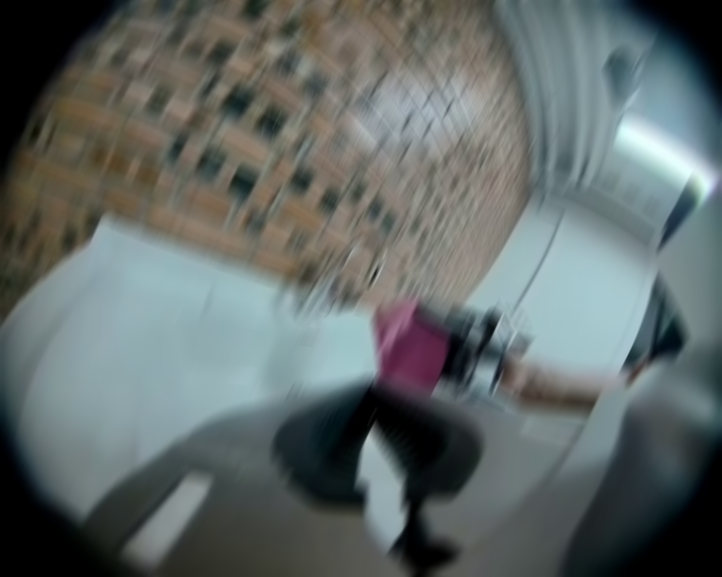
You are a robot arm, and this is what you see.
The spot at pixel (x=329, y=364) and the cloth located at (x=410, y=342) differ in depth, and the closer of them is the cloth located at (x=410, y=342).
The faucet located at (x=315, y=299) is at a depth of 411 millimeters.
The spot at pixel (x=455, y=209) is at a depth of 624 millimeters.
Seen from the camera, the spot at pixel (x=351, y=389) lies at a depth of 88 millimeters.
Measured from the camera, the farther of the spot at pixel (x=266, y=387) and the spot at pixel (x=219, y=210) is the spot at pixel (x=266, y=387).
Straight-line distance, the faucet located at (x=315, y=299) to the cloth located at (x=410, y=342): 257 millimeters.
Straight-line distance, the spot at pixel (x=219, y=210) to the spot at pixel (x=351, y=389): 385 millimeters.
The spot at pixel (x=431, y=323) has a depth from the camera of 250 millimeters.
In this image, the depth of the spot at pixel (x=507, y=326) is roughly 205 millimeters.
